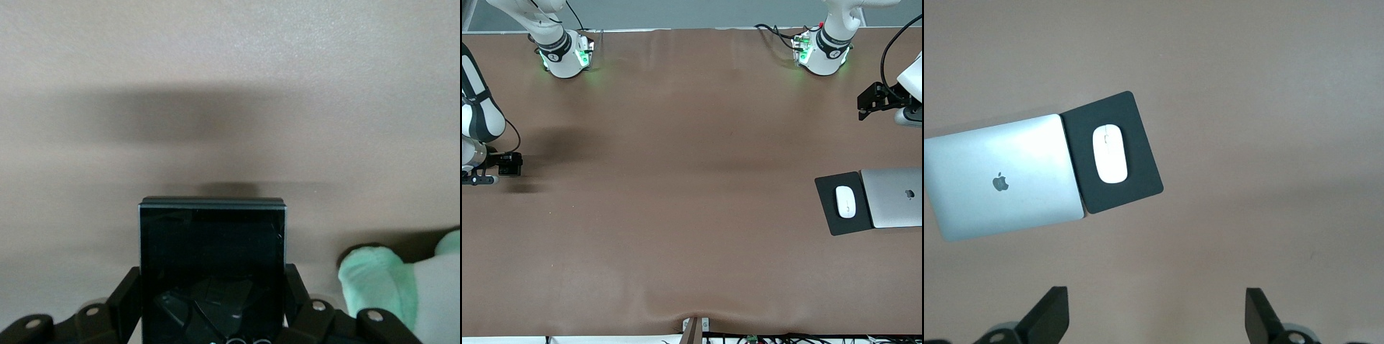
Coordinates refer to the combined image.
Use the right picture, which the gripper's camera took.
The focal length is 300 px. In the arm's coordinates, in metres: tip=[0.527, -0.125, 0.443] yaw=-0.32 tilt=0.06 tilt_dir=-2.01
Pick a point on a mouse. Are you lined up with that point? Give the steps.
Mouse: pixel (1111, 152)
Where the gripper would land: (1172, 188)
Offset right in the picture ≈ -0.115 m
Offset up in the picture ≈ 0.074 m
Picture right, in the arm's axes = (cos(yaw), sin(yaw)) = (cos(-0.32), sin(-0.32)) = (0.949, -0.315)
Picture up, in the arm's axes = (-sin(yaw), cos(yaw)) = (0.315, 0.949)
Move = offset right × picture right + offset up × picture up = -0.115 × (0.949, -0.315) + 0.074 × (0.315, 0.949) = (-0.086, 0.106) m
Goal = tip + move = (0.527, -0.125) + (-0.086, 0.106) = (0.441, -0.019) m
Length of the move = √((-0.086)² + 0.106²) = 0.136 m
Lined up (within 0.02 m)? 0.136 ≥ 0.02, so no
